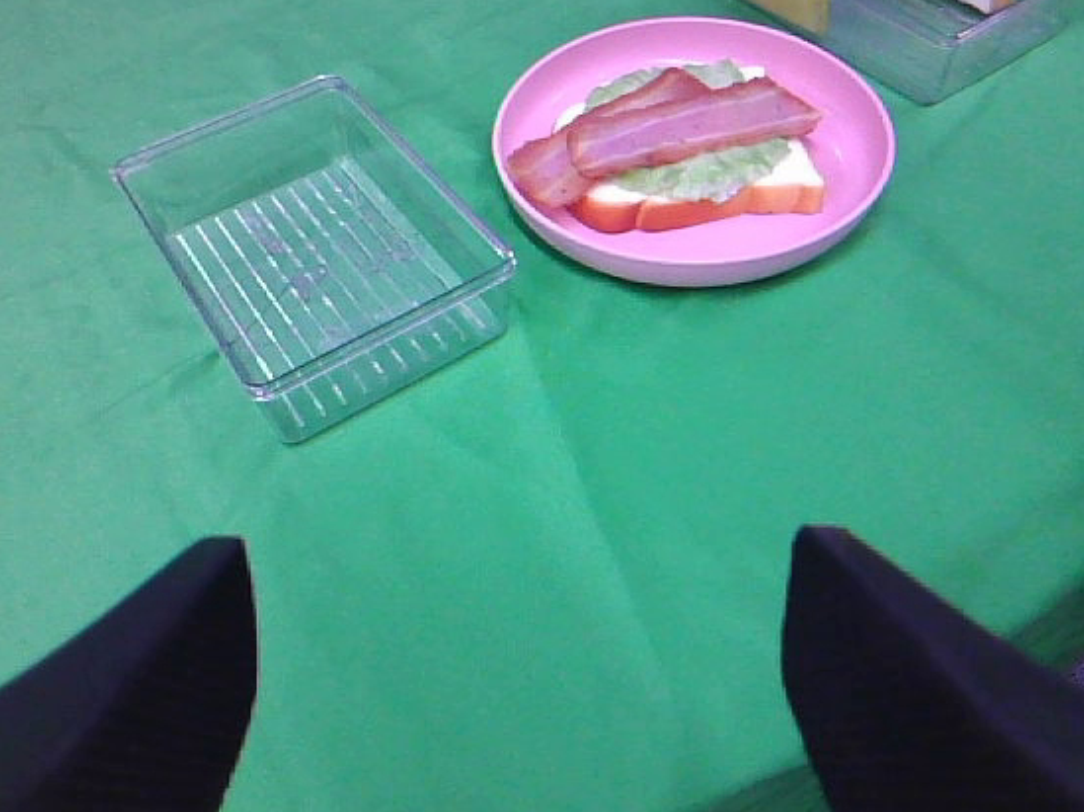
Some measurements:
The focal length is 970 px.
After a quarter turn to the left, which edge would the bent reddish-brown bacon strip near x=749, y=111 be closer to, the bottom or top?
top
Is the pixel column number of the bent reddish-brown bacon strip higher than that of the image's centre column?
yes
